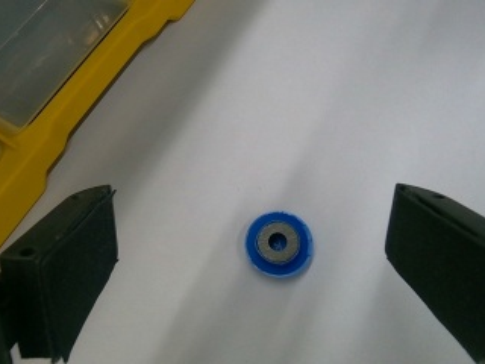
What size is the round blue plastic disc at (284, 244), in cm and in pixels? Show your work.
Actual size ≈ 2.8 cm
Edges: (246, 244), (311, 244)
Size in pixels = 311 − 246 = 65 px
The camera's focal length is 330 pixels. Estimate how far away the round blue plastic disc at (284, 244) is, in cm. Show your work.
Depth = focal length × actual size ÷ size in pixels = 330 × 2.8 ÷ 65 = 14.2 cm
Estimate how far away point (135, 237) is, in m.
0.164
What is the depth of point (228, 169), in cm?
16.9
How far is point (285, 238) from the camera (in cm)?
14.3
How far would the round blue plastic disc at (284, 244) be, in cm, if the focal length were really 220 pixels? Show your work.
Depth = focal length × actual size ÷ size in pixels = 220 × 2.8 ÷ 65 = 9.5 cm
